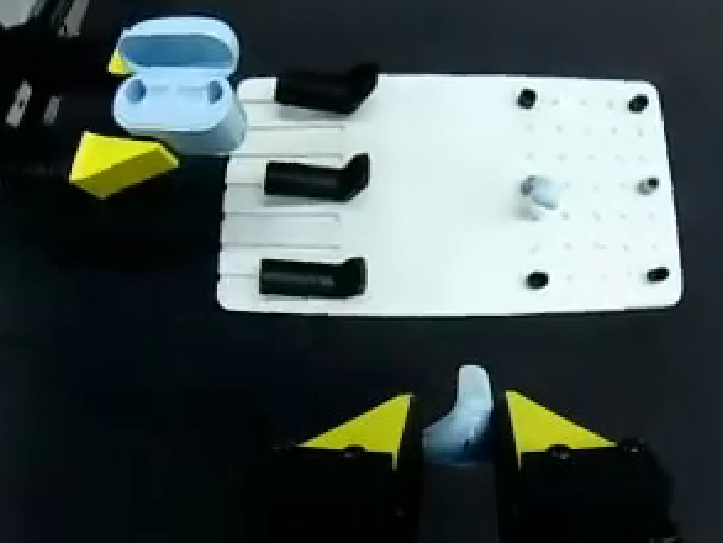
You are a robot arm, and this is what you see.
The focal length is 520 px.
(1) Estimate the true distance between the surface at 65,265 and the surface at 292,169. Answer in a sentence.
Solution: In the real scene, the surface at 65,265 and the surface at 292,169 are separated by 7.7 inches, point to point.
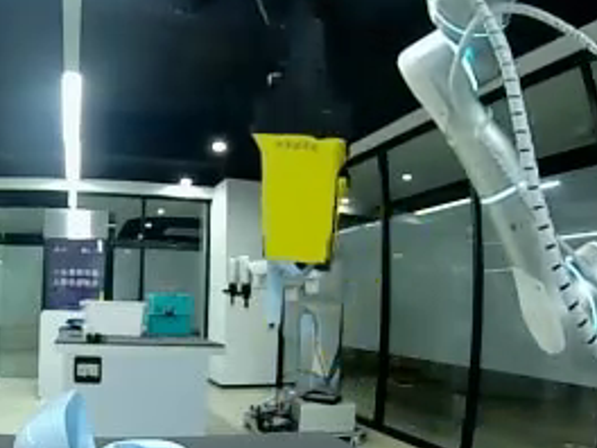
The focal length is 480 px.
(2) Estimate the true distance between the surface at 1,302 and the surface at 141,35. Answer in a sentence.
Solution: In the real scene, the surface at 1,302 and the surface at 141,35 are separated by 114.8 inches, point to point.
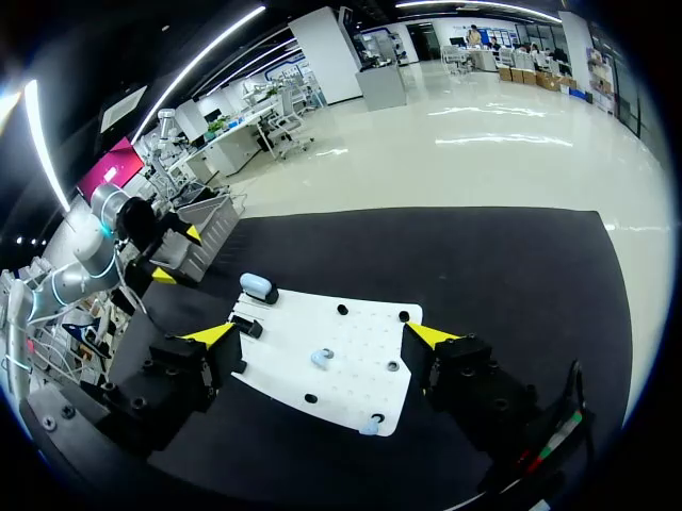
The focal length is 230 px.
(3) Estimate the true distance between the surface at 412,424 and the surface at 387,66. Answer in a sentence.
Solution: In the real scene, the surface at 412,424 and the surface at 387,66 are separated by 163.8 inches, point to point.
